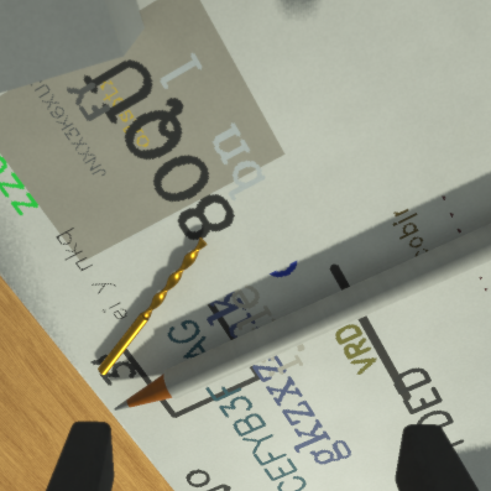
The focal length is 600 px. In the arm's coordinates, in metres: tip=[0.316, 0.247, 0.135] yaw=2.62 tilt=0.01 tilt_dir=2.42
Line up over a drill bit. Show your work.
Drill bit: pixel (147, 313)
Spot straight below the gripper: (241, 314)
Gap right in the image ≈ -0.026 m
Gap up in the image ≈ 0.003 m
Image right, in the arm's axes = (cos(yaw), sin(yaw)) = (cos(2.62), sin(2.62)) = (-0.867, 0.498)
Image up, in the arm's axes = (-sin(yaw), cos(yaw)) = (-0.498, -0.867)
Move = gap right · image right + gap up · image up = -0.026 · (-0.867, 0.498) + 0.003 · (-0.498, -0.867) = (0.021, -0.016) m
Goal = tip + move = (0.316, 0.247) + (0.021, -0.016) = (0.337, 0.231) m
Distance to move = √(0.021² + (-0.016)²) = 0.026 m
Lined up to begin with (within 0.02 m)? 0.026 ≥ 0.02, so no
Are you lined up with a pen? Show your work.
Pen: pixel (353, 303)
Spot straight below the gripper: (241, 314)
Gap right in the image ≈ 0.029 m
Gap up in the image ≈ 0.008 m
Image right, in the arm's axes = (cos(yaw), sin(yaw)) = (cos(2.62), sin(2.62)) = (-0.867, 0.498)
Image up, in the arm's axes = (-sin(yaw), cos(yaw)) = (-0.498, -0.867)
Move = gap right · image right + gap up · image up = 0.029 · (-0.867, 0.498) + 0.008 · (-0.498, -0.867) = (-0.029, 0.008) m
Goal = tip + move = (0.316, 0.247) + (-0.029, 0.008) = (0.287, 0.255) m
Distance to move = √((-0.029)² + 0.008²) = 0.030 m
Lined up (within 0.02 m)? 0.030 ≥ 0.02, so no
